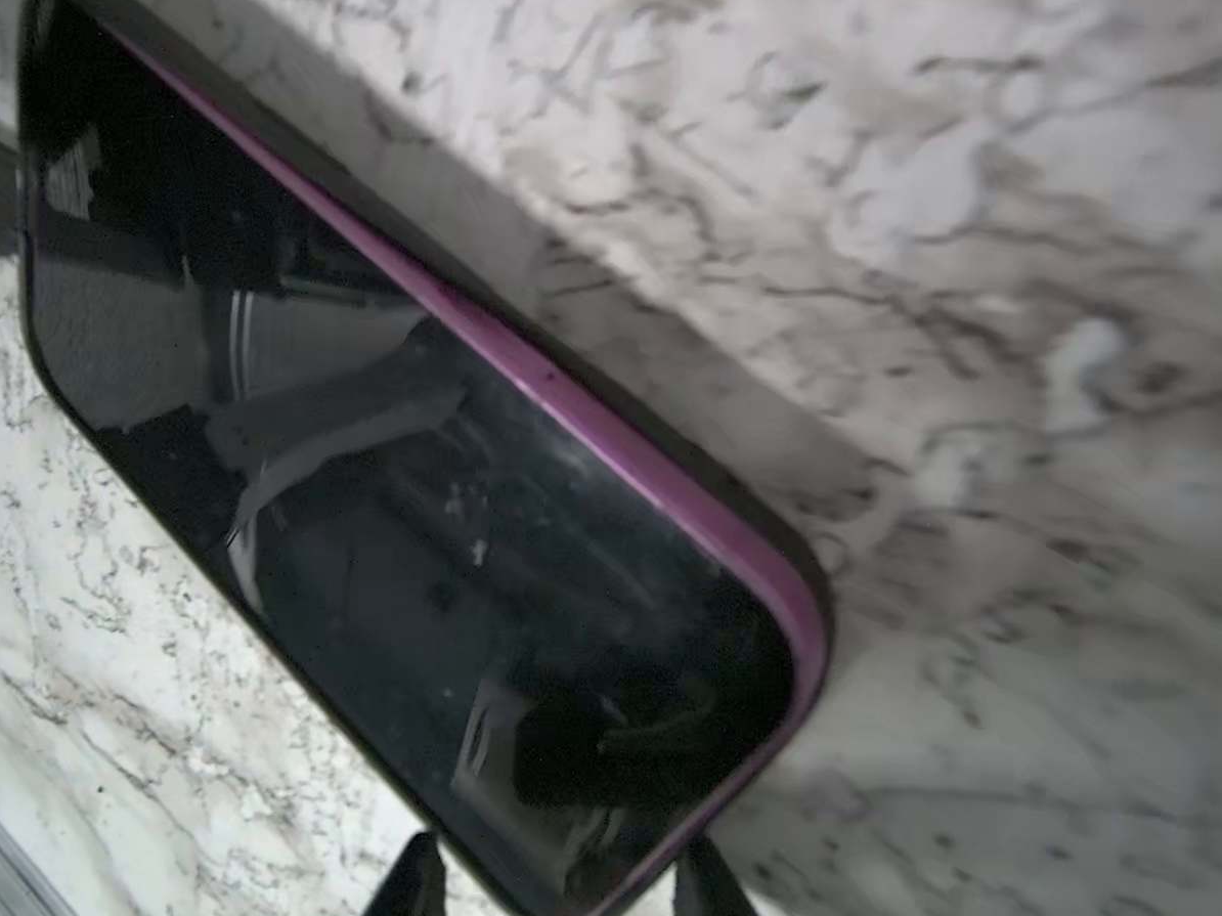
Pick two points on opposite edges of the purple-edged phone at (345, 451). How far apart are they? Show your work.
Physical size ≈ 14.4 cm
Edges: (21, 167), (733, 793)
Apparent size = √((733 − 21)² + (793 − 167)²) = 948 px
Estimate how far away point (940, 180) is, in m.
0.068
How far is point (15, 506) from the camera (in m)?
0.178
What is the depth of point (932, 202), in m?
0.069
